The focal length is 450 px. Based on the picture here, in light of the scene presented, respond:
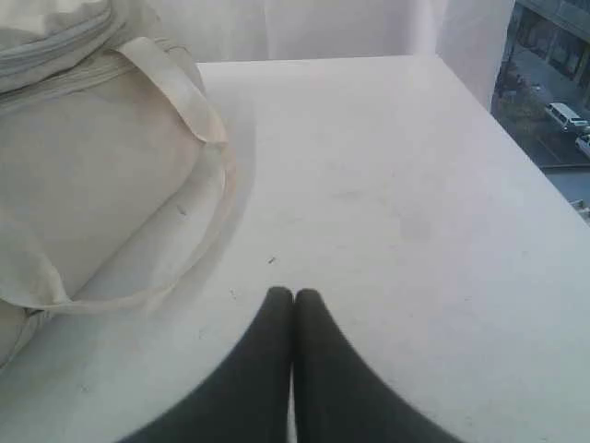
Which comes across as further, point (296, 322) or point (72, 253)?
point (72, 253)

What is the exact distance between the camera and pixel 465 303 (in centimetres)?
32.0

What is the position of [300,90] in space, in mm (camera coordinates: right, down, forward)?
(9, -150, 607)

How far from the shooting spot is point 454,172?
17.62 inches

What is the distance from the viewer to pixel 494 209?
40.2 centimetres

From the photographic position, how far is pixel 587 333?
11.74 inches

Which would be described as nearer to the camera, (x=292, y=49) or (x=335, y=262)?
(x=335, y=262)

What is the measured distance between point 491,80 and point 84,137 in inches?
29.77

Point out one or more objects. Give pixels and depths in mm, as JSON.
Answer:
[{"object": "duffel bag", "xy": [93, 166], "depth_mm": 337}]

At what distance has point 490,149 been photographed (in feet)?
1.570

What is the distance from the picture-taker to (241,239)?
0.378 m

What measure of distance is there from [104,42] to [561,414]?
41.6cm

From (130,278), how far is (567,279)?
1.062 ft

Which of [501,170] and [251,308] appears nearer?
[251,308]

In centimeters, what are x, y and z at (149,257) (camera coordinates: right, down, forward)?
(-11.5, 4.3, 36.2)

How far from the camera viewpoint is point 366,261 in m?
0.354

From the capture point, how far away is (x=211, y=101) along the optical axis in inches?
23.06

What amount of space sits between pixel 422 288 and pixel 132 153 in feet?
0.821
